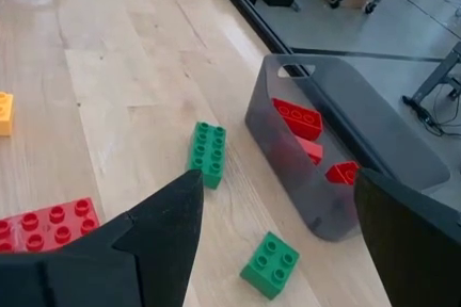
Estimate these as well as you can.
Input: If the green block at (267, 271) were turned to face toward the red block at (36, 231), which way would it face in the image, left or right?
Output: left
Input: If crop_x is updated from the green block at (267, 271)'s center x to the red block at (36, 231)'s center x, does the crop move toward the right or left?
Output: left
